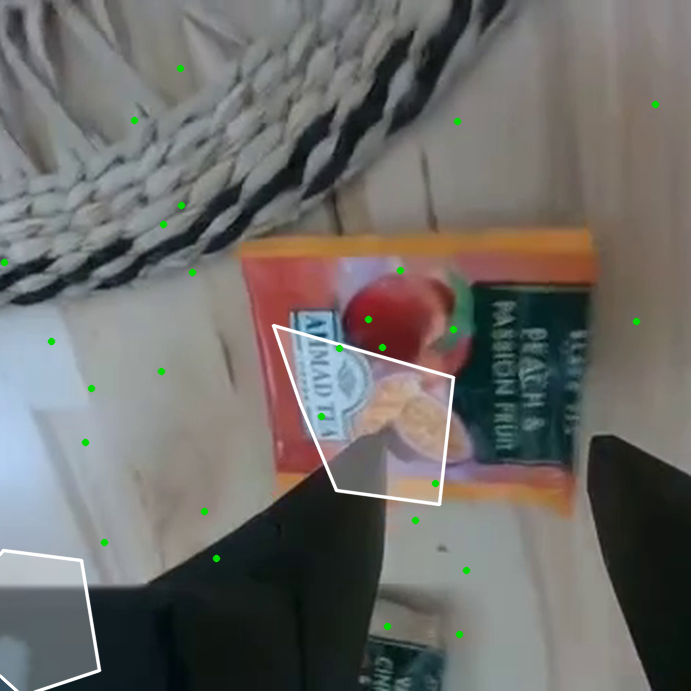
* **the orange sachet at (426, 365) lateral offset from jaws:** left: 1.1 cm
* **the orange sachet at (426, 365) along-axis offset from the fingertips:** 2.0 cm
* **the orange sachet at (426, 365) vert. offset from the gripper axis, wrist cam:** up: 0.8 cm
